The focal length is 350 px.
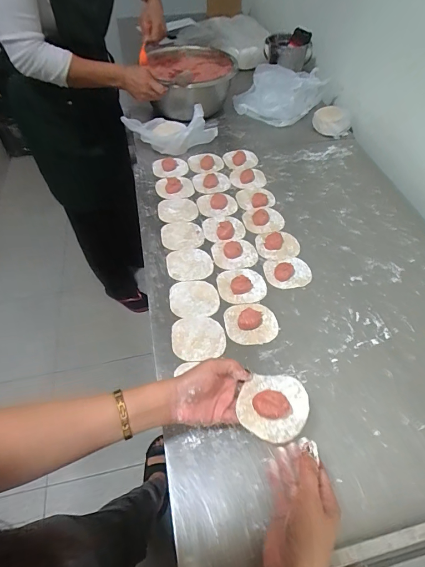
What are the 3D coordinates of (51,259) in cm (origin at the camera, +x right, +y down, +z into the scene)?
(-85.0, -12.8, 184.3)

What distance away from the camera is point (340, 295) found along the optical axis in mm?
625

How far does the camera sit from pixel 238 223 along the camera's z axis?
728 millimetres

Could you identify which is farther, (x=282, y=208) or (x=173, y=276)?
(x=282, y=208)

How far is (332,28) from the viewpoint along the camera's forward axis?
1029mm

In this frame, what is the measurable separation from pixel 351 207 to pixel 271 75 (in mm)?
487

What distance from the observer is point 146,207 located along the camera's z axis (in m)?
0.767

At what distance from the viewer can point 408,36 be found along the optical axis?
101.0 centimetres

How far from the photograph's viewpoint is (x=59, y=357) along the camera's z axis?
5.854ft

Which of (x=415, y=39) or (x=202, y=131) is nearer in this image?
(x=202, y=131)

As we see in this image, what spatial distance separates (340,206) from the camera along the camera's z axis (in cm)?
76.7

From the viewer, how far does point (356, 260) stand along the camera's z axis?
679 mm

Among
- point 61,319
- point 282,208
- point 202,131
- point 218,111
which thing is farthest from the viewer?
point 61,319

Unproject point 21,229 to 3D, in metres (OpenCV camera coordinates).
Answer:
(-1.004, -0.285, 1.830)

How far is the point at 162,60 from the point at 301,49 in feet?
1.367

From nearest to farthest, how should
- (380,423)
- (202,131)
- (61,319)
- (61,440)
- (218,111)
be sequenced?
(61,440) → (380,423) → (202,131) → (218,111) → (61,319)

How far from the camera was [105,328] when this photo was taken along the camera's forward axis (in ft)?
5.610

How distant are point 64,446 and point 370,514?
1.202 feet

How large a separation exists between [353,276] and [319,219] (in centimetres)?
15.9

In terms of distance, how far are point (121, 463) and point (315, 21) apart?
153.6 centimetres

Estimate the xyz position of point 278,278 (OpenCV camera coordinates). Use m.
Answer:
(0.124, -0.011, 0.647)

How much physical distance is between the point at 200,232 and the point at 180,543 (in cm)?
51.1

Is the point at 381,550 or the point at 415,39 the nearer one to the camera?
the point at 381,550
